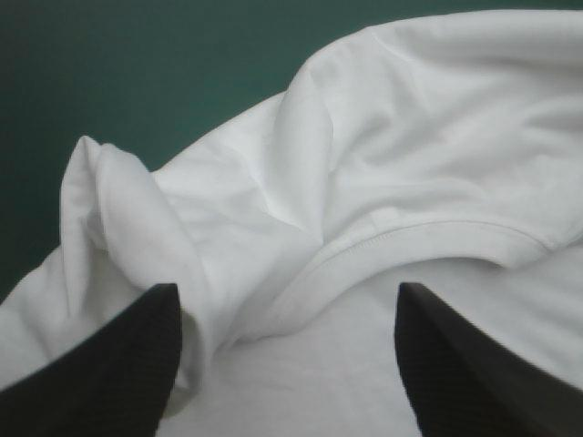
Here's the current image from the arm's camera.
For alignment with the shirt @ (383, 182), is a left correction of the hand required?
[A] Yes
[B] No
=> B
What's the remaining forward stroke to the shirt @ (383, 182)?
[A] 5.2 centimetres
[B] 14.9 centimetres
[C] 8.8 centimetres
=> B
